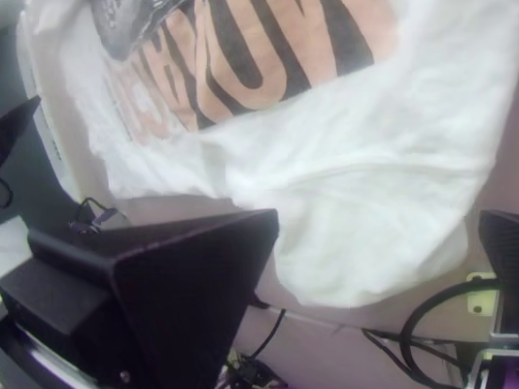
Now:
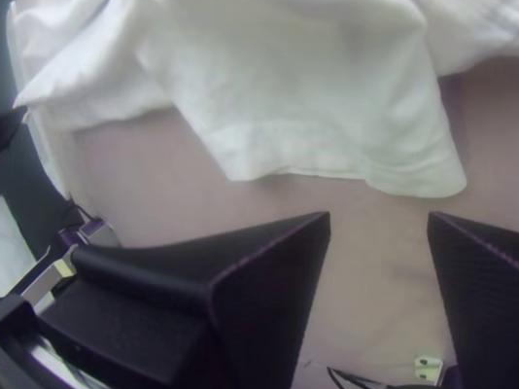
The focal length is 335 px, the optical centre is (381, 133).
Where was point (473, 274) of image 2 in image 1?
on the gripper
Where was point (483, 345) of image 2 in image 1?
on the gripper
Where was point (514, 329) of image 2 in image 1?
on the gripper
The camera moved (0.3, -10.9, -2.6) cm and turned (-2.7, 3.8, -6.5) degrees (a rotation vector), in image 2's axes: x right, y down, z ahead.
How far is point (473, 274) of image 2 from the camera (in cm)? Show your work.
In image 1: it moves with the camera, so can't triangulate
Estimated depth: about 7.2 cm
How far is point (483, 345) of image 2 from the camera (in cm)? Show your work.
In image 1: it moves with the camera, so can't triangulate
Estimated depth: about 6.4 cm
